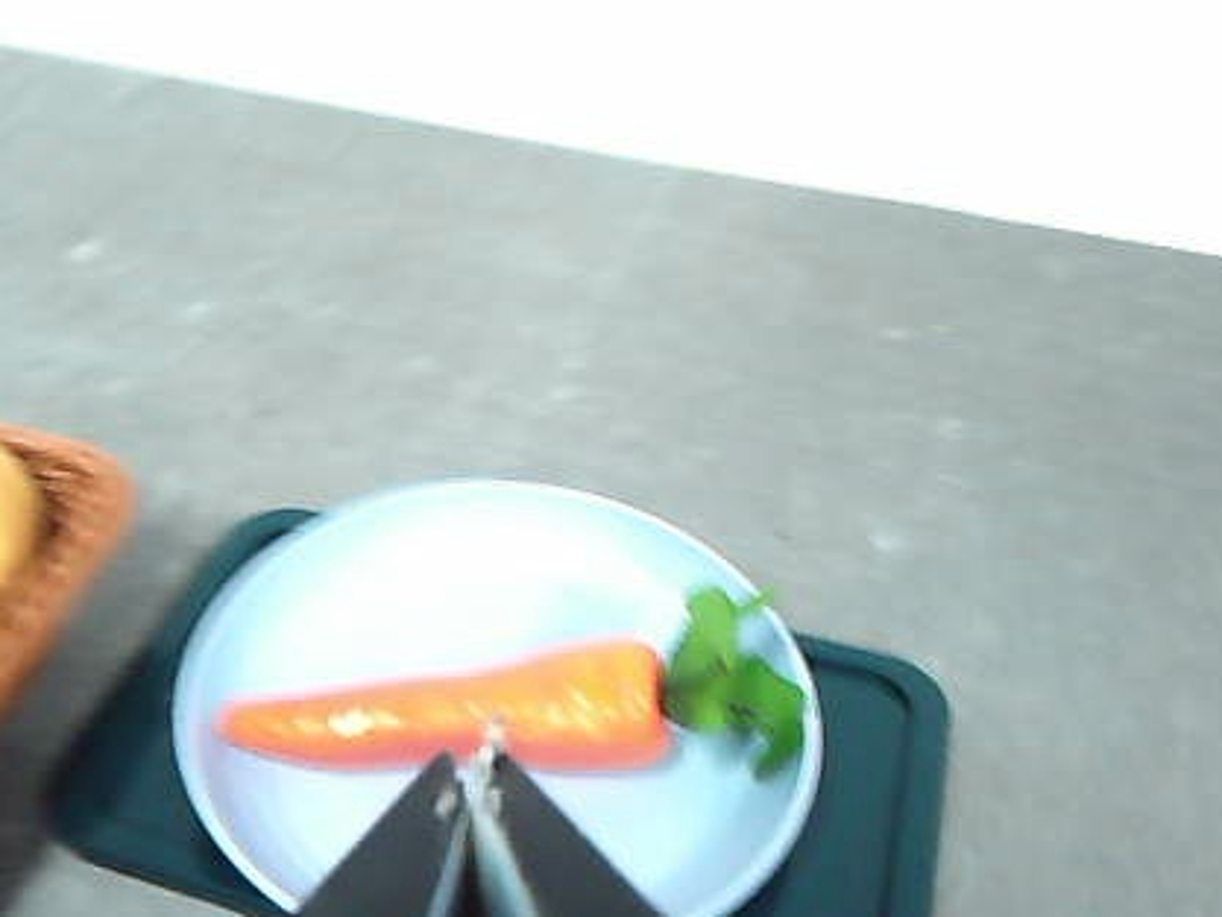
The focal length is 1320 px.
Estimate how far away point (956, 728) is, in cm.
44.7
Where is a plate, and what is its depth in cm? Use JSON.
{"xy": [435, 578], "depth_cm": 47.1}
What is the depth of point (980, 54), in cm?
65.2
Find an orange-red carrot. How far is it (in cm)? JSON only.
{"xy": [578, 704], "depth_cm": 40.0}
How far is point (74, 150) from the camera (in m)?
0.737
